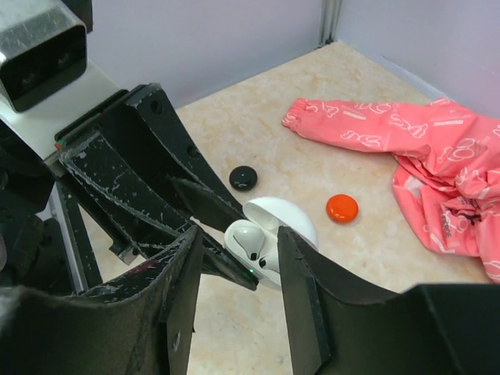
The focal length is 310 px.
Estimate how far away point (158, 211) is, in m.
0.165
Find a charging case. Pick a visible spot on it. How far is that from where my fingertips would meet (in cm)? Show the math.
Where the fingertips would meet: pixel (242, 231), depth ≈ 14.9 cm
Charging case: pixel (251, 238), depth ≈ 16.3 cm
Ahead = object depth − fingertip depth = 16.3 − 14.9 = 1.4 cm
Right of the fingertips ≈ 0.4 cm
Down from the fingertips ≈ 0.6 cm
Distance = √(ahead² + right² + down²) = √(1.4² + 0.4² + 0.6²) = 1.6 cm
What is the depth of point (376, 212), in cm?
48.6
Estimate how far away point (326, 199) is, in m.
0.506
